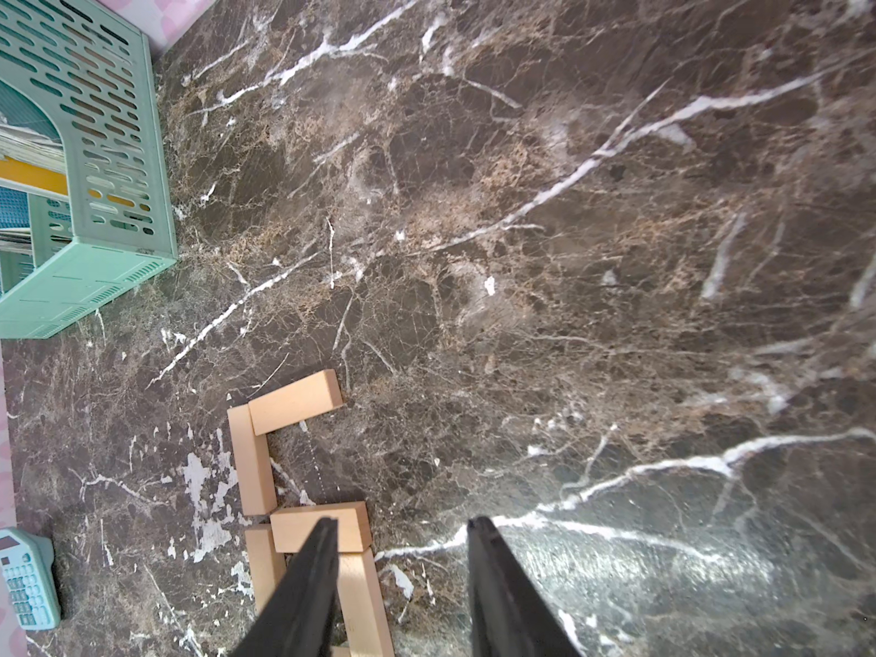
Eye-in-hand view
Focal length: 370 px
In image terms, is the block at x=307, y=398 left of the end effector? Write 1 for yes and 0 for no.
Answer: 1
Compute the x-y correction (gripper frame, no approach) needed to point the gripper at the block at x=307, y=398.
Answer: 7.6 centimetres left, then 9.0 centimetres down
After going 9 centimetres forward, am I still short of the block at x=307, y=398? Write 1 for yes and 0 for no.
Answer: 1
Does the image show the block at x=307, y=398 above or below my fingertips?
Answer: above
